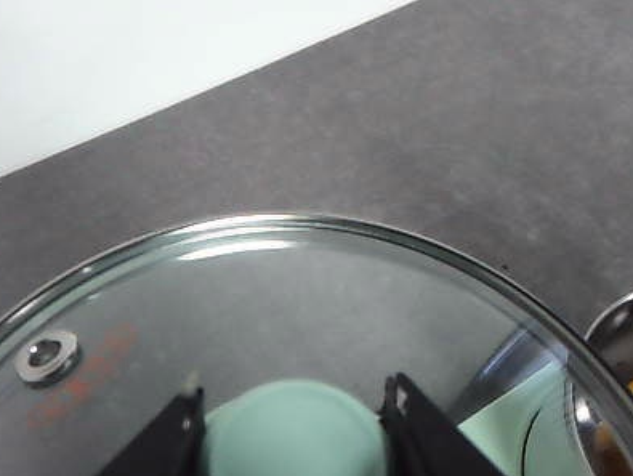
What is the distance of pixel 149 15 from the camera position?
562mm

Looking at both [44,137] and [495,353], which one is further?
[44,137]

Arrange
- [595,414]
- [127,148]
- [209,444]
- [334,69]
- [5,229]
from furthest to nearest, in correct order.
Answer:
[334,69]
[127,148]
[5,229]
[595,414]
[209,444]

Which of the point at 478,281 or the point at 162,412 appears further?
the point at 478,281

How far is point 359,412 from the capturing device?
0.105 meters

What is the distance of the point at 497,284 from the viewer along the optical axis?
177mm

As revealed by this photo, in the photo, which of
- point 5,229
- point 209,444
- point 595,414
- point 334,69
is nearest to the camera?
point 209,444

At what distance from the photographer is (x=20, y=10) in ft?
1.628

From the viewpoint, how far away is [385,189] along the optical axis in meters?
0.587

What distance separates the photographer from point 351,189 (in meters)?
0.586

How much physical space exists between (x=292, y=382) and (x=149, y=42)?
0.519 metres

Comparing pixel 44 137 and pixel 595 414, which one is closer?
pixel 595 414

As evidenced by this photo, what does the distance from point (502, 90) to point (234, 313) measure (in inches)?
21.47

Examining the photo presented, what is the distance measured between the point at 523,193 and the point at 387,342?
446 millimetres

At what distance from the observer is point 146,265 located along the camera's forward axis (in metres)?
0.172

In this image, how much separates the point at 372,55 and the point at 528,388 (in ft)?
1.844

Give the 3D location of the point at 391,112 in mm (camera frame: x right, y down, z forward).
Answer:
(66, -110, 640)

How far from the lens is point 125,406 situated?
0.508 feet

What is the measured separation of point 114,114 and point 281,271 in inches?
18.71

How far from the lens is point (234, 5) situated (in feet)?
1.994

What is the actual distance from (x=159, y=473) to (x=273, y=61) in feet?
2.037

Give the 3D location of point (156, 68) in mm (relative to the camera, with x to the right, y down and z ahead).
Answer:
(-134, -142, 603)

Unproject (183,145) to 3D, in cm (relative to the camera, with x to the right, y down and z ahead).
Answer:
(-11.3, -7.9, 61.6)
